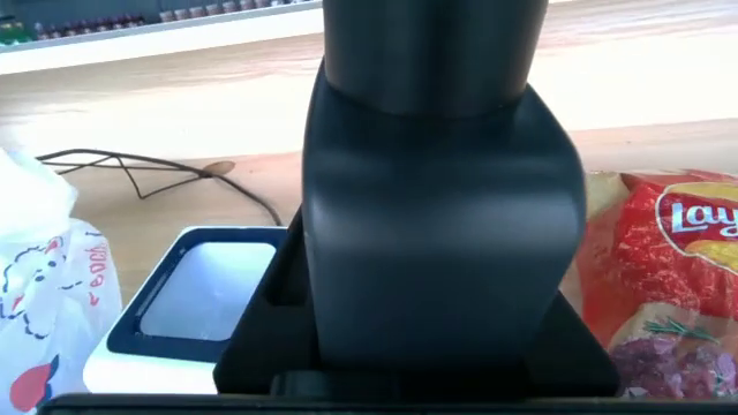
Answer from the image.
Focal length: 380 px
distance from camera to the surface at <702, 286>: 6.4 inches
farthest of the surface at <84, 314> and the red crisp packet at <662, 287>: The surface at <84, 314>
range to the surface at <610, 24>: 15.5 inches
the surface at <610, 24> distance from the red crisp packet at <662, 287>: 13.3 inches
